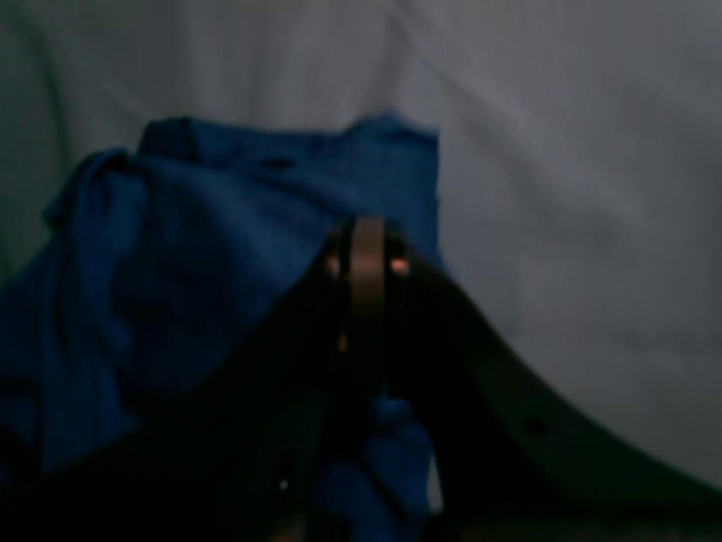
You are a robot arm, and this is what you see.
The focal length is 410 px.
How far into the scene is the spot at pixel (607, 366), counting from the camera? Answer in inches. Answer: 6.6 in
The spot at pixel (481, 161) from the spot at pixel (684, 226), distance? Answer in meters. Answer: 0.091 m
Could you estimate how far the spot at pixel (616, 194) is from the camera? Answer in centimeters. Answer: 17.9 cm
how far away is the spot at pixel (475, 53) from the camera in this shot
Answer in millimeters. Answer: 210 mm
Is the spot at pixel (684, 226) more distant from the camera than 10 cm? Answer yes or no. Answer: yes
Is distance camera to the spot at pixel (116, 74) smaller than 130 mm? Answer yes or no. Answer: no
